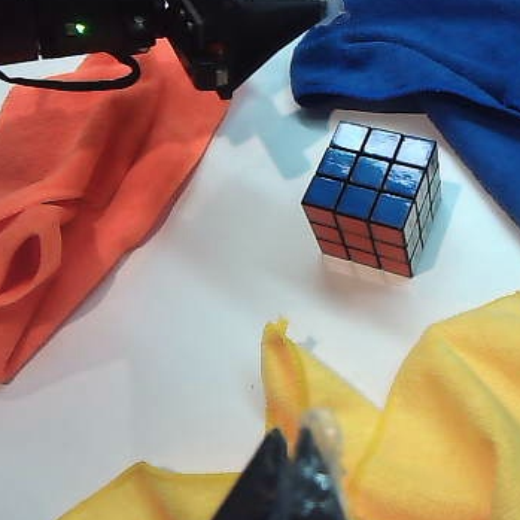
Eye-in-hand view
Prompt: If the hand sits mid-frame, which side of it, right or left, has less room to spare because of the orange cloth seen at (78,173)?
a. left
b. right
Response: a. left

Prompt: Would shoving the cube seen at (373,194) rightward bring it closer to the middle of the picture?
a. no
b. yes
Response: a. no

